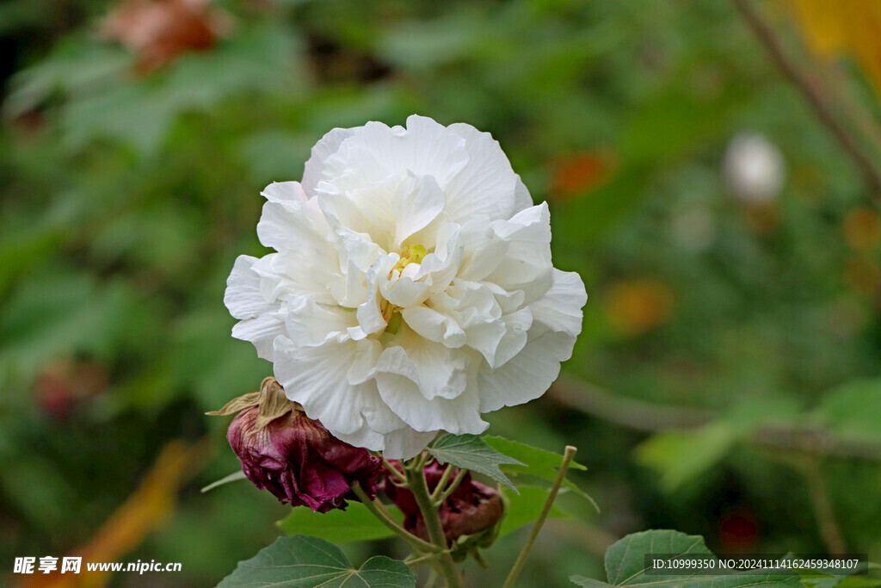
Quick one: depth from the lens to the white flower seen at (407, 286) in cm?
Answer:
34
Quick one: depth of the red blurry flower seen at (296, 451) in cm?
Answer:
35
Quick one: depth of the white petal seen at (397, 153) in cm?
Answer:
37
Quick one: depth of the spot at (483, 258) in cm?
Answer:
35
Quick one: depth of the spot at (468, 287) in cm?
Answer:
35
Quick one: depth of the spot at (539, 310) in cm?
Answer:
36
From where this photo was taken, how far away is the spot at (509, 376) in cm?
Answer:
36
